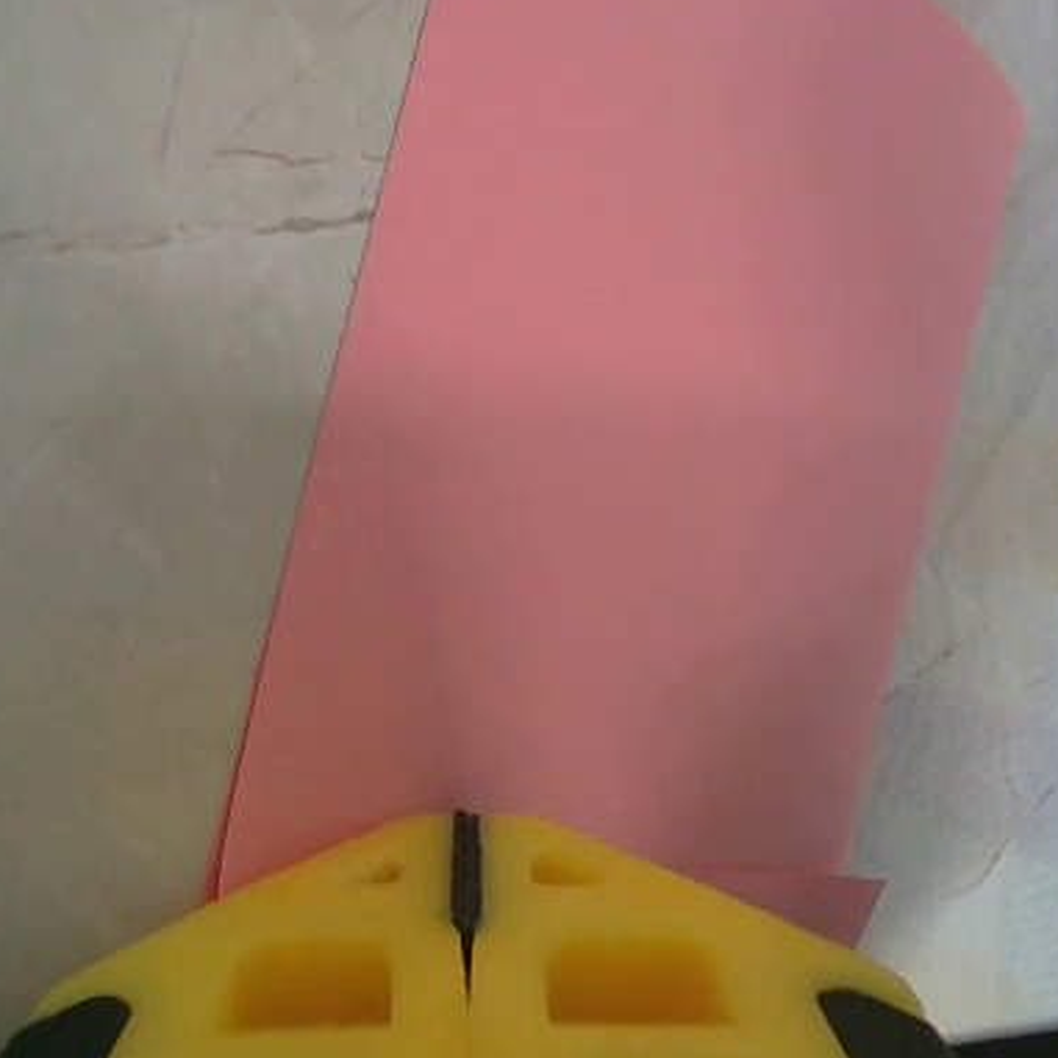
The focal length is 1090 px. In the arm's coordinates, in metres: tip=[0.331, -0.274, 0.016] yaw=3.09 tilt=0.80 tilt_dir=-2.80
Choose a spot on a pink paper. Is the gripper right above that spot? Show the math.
Pink paper: pixel (659, 334)
Where the gripper would land: (445, 865)
Offset right in the image: about 0.027 m
Offset up in the image: about 0.044 m
Image right, in the arm's axes = (cos(yaw), sin(yaw)) = (cos(3.09), sin(3.09)) = (-0.999, 0.052)
Image up, in the arm's axes = (-sin(yaw), cos(yaw)) = (-0.052, -0.999)
Move = offset right * image right + offset up * image up = 0.027 * (-0.999, 0.052) + 0.044 * (-0.052, -0.999) = (-0.029, -0.043) m
Goal = tip + move = (0.331, -0.274) + (-0.029, -0.043) = (0.302, -0.317) m
Distance to move = sqrt((-0.029)^2 + (-0.043)^2) = 0.052 m
Lined up (within 0.02 m)? 0.052 >= 0.02, so no
